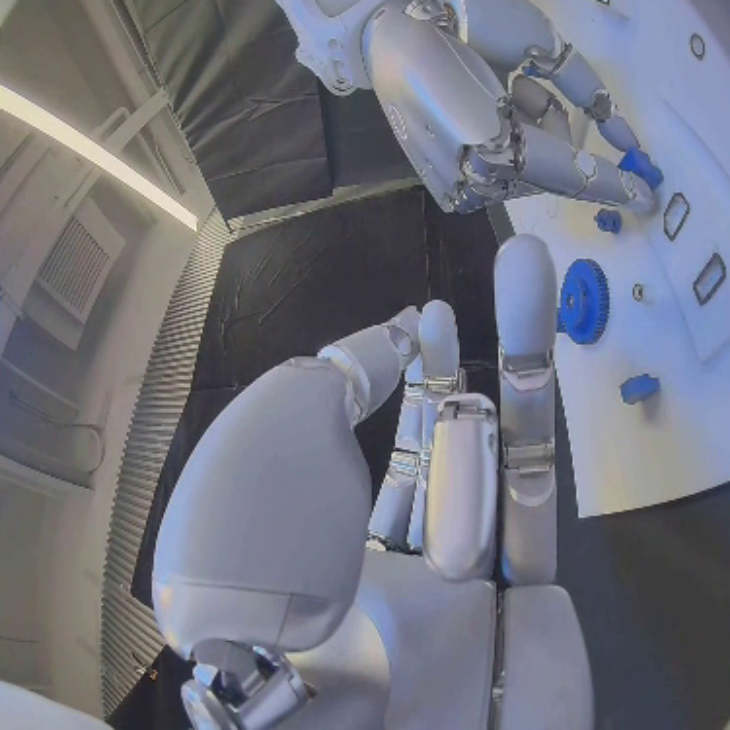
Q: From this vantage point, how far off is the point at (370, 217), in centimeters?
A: 108
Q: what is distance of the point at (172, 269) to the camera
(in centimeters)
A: 155
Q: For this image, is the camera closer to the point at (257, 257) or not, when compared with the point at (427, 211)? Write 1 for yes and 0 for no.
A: 0
